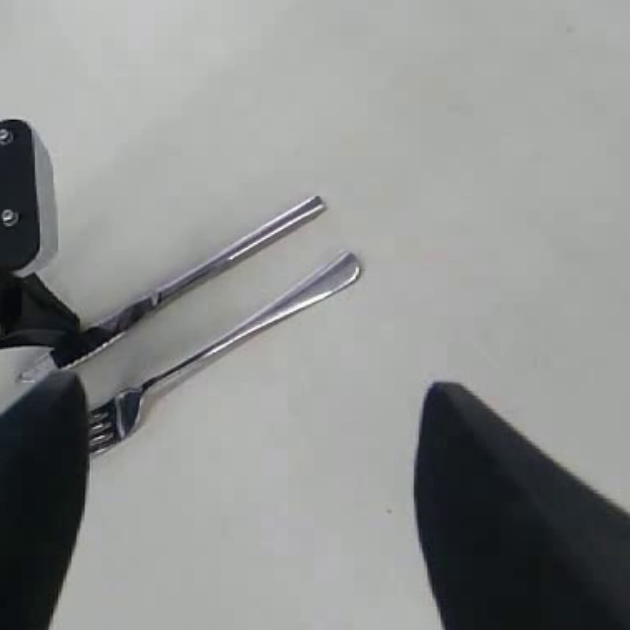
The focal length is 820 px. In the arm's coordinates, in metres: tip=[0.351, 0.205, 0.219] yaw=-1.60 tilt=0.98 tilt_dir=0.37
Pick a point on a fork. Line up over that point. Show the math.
Fork: pixel (122, 413)
Spot straight below the gripper: (552, 608)
Gap right in the picture ≈ -0.201 m
Gap up in the picture ≈ 0.101 m
Picture right, in the arm's axes = (cos(yaw), sin(yaw)) = (cos(-1.60), sin(-1.60)) = (-0.029, -1.000)
Picture up, in the arm's axes = (-sin(yaw), cos(yaw)) = (1.000, -0.029)
Move = gap right × picture right + gap up × picture up = -0.201 × (-0.029, -1.000) + 0.101 × (1.000, -0.029) = (0.107, 0.198) m
Goal = tip + move = (0.351, 0.205) + (0.107, 0.198) = (0.458, 0.403) m
Length of the move = √(0.107² + 0.198²) = 0.225 m
Already lined up (within 0.02 m)? 0.225 ≥ 0.02, so no
